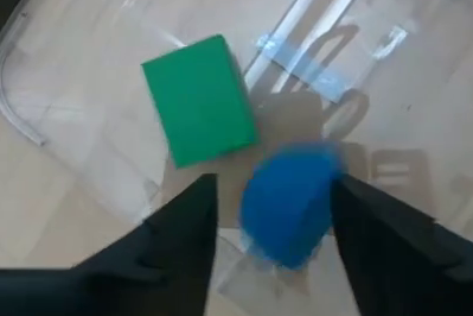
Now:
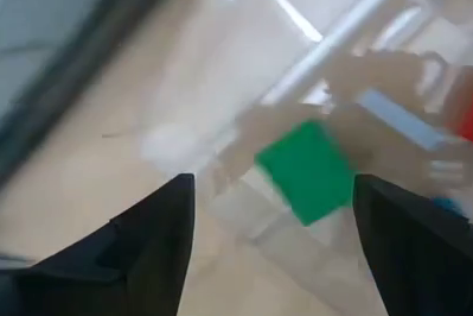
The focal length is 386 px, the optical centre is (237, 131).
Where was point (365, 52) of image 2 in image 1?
hidden
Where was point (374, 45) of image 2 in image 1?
hidden
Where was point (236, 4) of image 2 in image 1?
[63, 47]
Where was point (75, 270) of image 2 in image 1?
on the gripper
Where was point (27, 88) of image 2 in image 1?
out of view
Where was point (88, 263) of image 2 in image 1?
on the gripper
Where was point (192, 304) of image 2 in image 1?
out of view
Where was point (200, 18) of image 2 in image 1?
[25, 70]
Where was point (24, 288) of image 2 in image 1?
on the gripper
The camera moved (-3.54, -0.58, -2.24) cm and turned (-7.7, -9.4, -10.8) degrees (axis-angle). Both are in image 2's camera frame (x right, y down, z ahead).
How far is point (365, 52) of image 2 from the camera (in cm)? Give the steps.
Match in image 1: hidden, so can't triangulate
Depth by eye: about 16.8 cm
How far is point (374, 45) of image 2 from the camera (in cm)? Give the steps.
Match in image 1: hidden, so can't triangulate
Depth by eye: about 16.6 cm
